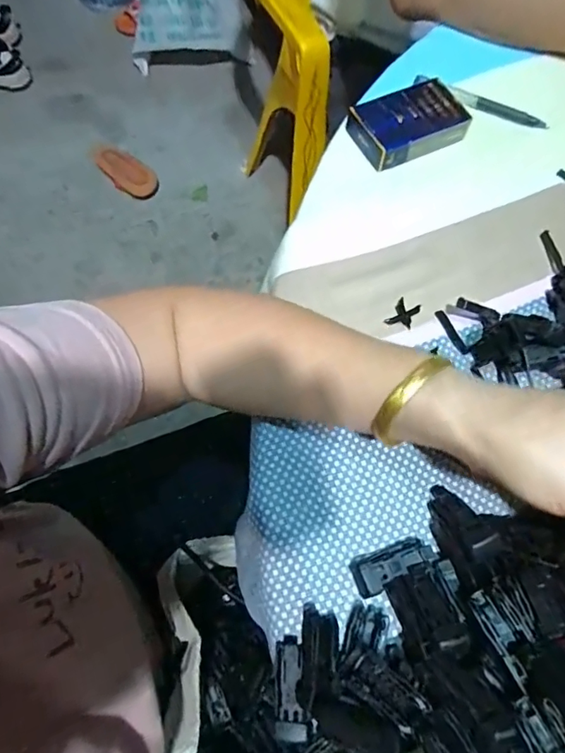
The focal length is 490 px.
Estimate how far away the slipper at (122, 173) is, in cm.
140.3
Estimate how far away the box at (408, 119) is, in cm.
41.7
